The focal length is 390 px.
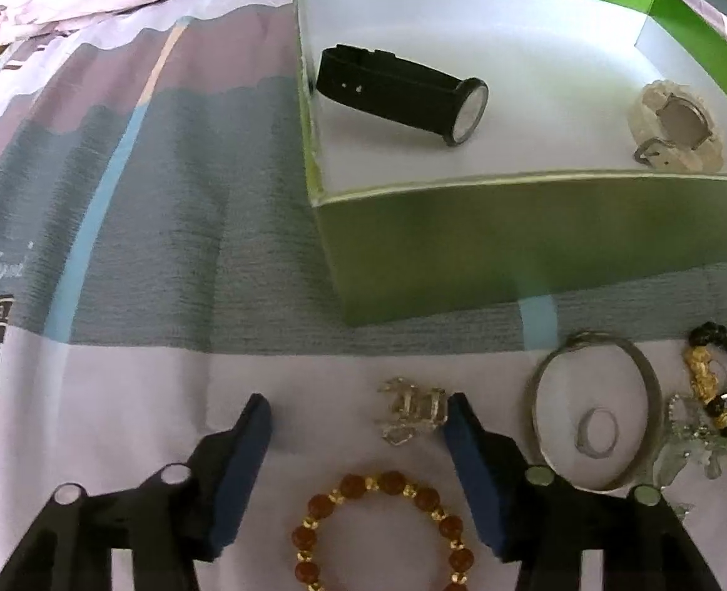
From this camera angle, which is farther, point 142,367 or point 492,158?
point 492,158

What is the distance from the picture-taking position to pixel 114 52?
0.774 feet

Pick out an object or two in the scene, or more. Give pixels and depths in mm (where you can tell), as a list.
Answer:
- amber bead bracelet (385, 553)
- plain metal bangle (595, 414)
- small clear crystal clip (411, 409)
- bed sheet (118, 255): 151 mm

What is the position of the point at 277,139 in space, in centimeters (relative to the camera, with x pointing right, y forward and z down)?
(-4.1, 17.3, -7.5)

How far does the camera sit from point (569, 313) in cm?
13.4

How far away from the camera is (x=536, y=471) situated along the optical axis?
3.01 inches

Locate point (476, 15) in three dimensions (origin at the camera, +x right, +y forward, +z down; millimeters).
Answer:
(78, 205, -192)

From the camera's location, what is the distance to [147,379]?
12.8cm

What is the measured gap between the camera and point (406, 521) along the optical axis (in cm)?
10.9

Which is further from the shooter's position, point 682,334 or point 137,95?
point 137,95

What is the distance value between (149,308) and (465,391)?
12.6 centimetres

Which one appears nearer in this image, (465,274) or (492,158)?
(465,274)

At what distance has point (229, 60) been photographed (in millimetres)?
208

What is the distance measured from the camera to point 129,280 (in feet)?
0.477

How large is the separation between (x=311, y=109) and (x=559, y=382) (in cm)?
11.9

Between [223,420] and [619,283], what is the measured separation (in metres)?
0.166

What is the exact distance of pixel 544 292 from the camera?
133 millimetres

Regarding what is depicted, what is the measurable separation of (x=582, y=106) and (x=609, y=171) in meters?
0.157
